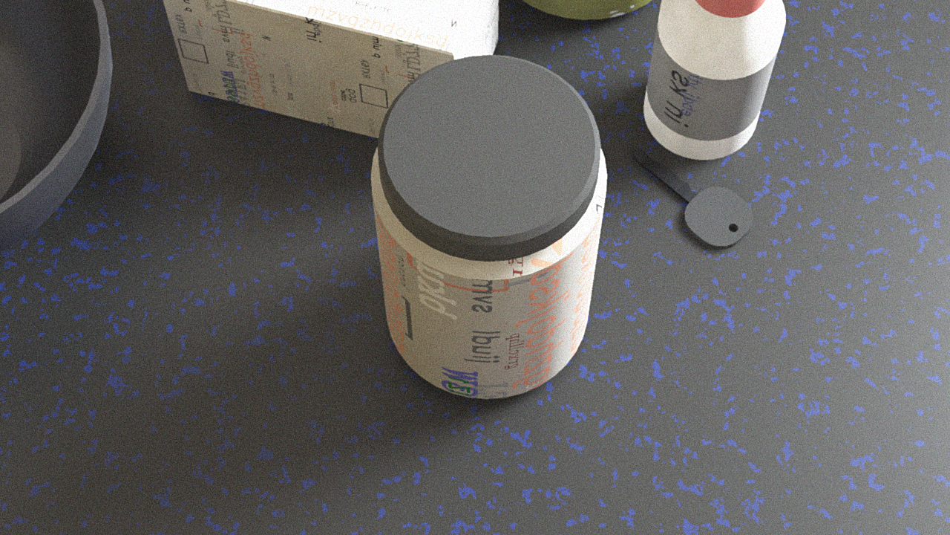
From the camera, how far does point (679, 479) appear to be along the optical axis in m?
0.59

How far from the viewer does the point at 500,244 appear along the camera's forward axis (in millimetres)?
501

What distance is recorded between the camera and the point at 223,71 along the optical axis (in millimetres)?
653

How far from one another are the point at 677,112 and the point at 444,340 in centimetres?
14.7

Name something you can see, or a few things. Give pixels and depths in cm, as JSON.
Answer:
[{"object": "jar", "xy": [487, 223], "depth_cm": 50.2}]

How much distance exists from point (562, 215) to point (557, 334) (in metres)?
0.08

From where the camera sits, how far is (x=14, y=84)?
669 millimetres

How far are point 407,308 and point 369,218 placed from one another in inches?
3.70

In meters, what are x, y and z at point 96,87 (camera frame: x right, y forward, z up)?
(-0.141, 0.588, 0.067)

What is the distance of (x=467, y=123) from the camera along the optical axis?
520mm

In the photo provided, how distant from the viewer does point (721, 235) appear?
2.100ft

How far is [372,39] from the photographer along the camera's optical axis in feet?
1.97

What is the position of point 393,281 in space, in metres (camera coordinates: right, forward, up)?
(-0.029, 0.557, -0.005)

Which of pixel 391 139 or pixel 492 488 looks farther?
pixel 492 488

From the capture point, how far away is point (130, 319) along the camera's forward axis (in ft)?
2.06

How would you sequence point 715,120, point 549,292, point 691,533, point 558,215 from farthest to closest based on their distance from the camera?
point 715,120, point 691,533, point 549,292, point 558,215

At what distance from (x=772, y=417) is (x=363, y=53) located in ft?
0.69

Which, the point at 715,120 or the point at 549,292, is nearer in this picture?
the point at 549,292
